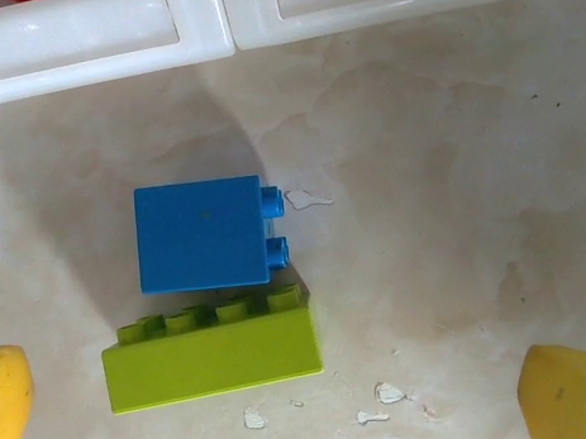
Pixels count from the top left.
In the pointing direction, the distance still to close between the jaws and the blue lego at column 206, row 238 is 57 mm.
For the fingertips to be even with the lime green lego at column 201, row 352, the arm must advance 40 mm.
The left-right offset of the lime green lego at column 201, row 352 with respect to the end effector is 21 mm to the left.
The side offset from the fingertips to the blue lego at column 206, row 238 works out to 20 mm to the left.
